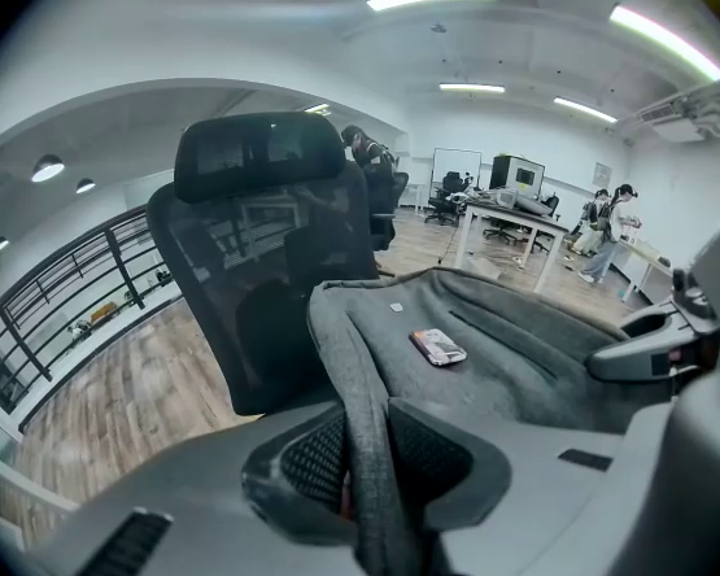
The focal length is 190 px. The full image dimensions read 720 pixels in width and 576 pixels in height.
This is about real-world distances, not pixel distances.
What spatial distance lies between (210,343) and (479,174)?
5.772 metres

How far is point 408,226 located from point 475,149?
2.862m

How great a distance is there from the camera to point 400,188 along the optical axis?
1.580m

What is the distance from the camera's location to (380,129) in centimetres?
421.7

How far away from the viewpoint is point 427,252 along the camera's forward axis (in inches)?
97.50

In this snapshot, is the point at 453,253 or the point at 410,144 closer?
the point at 453,253

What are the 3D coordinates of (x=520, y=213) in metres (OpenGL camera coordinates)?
(1.174, 0.573, -1.147)

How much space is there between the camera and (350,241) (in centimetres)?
49.1

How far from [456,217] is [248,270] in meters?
4.315

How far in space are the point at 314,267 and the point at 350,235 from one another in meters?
0.126

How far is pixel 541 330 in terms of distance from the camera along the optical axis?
147 mm

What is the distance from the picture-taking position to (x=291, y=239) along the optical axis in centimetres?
41.8

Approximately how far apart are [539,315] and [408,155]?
235.99 inches

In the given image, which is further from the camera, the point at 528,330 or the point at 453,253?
the point at 453,253

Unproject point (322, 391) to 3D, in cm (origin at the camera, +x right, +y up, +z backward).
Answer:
(-9.9, -26.3, -45.9)

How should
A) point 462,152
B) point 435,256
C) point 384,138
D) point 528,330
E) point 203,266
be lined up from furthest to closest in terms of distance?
point 384,138, point 462,152, point 435,256, point 203,266, point 528,330

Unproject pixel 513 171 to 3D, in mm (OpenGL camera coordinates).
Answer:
(1432, 1138, -1421)

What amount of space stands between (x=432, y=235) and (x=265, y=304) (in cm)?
326.3

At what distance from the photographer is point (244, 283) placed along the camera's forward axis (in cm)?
37.0

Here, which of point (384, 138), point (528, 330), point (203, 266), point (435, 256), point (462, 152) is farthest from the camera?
point (384, 138)

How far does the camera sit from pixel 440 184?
467.8cm

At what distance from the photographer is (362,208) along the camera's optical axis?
50.5cm

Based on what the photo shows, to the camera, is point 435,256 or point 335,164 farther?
point 435,256
